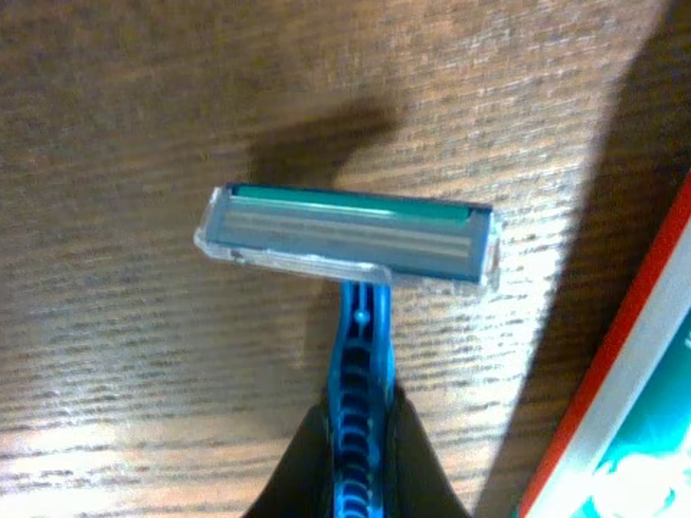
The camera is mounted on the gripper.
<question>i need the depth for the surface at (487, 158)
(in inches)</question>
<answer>Maybe 3 inches.</answer>
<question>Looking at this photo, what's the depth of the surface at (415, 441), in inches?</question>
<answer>I'd estimate 3 inches.</answer>
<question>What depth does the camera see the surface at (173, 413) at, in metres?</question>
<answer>Around 0.10 metres.</answer>
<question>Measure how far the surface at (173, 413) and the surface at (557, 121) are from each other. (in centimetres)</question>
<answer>My estimate is 9 centimetres.</answer>
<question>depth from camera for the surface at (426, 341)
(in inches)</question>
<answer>I'd say 4 inches.</answer>
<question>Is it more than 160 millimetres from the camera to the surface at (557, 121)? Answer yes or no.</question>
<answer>no</answer>
